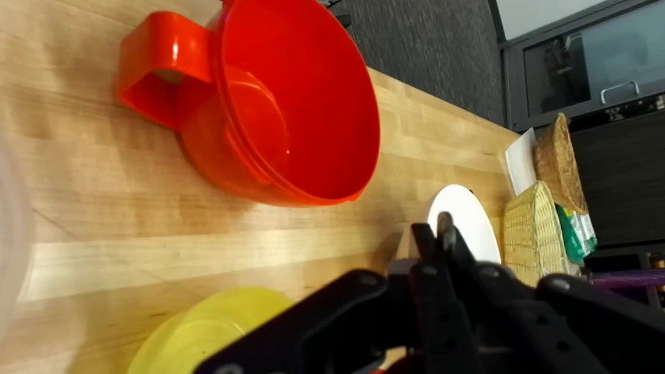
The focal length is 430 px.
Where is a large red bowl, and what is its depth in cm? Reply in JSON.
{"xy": [302, 105], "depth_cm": 34.0}
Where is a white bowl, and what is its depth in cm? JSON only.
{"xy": [471, 224], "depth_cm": 47.3}
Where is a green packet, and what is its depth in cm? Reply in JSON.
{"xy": [576, 236], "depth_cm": 98.5}
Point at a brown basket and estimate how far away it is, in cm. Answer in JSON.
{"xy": [562, 169], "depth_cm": 95.5}
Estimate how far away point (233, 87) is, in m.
0.313
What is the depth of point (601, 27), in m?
3.878
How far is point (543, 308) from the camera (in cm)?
10.3
